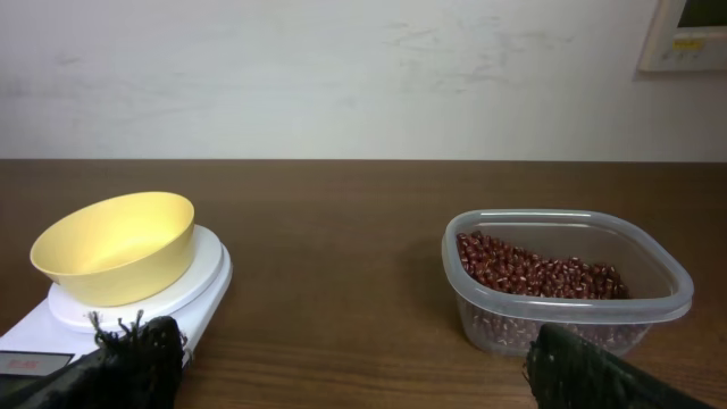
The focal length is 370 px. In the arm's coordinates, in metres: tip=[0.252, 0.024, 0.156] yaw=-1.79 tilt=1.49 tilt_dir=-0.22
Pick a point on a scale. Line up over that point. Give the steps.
Scale: at (49, 340)
Going straight down, the gripper lands: below the image
Offset right in the image ≈ -0.248 m
Offset up in the image ≈ 0.128 m
Image right, in the arm's axes = (cos(yaw), sin(yaw)) = (cos(-1.79), sin(-1.79)) = (-0.217, -0.976)
Image up, in the arm's axes = (-sin(yaw), cos(yaw)) = (0.976, -0.217)
Move = offset right × image right + offset up × image up = -0.248 × (-0.217, -0.976) + 0.128 × (0.976, -0.217) = (0.179, 0.214) m
New position = tip + move = (0.252, 0.024) + (0.179, 0.214) = (0.431, 0.238) m
Length of the move = √(0.179² + 0.214²) = 0.279 m
Lined up to begin with (within 0.02 m)? 0.279 ≥ 0.02, so no
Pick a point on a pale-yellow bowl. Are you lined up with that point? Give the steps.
Pale-yellow bowl: at (111, 251)
Going straight down, the gripper lands: below the image
Offset right in the image ≈ -0.239 m
Offset up in the image ≈ 0.209 m
Image right, in the arm's axes = (cos(yaw), sin(yaw)) = (cos(-1.79), sin(-1.79)) = (-0.217, -0.976)
Image up, in the arm's axes = (-sin(yaw), cos(yaw)) = (0.976, -0.217)
Move = offset right × image right + offset up × image up = -0.239 × (-0.217, -0.976) + 0.209 × (0.976, -0.217) = (0.256, 0.188) m
New position = tip + move = (0.252, 0.024) + (0.256, 0.188) = (0.508, 0.212) m
Length of the move = √(0.256² + 0.188²) = 0.318 m
Lined up (within 0.02 m)? 0.318 ≥ 0.02, so no
